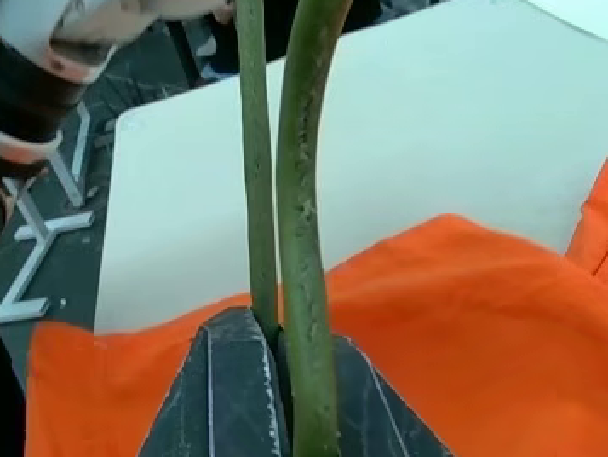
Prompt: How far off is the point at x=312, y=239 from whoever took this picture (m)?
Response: 0.070 m.

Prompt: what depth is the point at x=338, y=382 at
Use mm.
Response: 71 mm.

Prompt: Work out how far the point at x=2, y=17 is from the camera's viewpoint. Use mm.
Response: 270 mm.

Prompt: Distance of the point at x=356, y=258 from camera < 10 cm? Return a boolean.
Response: False

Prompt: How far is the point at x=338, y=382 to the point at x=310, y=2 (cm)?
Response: 3.8 cm.

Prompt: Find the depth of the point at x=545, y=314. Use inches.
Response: 11.3 in.

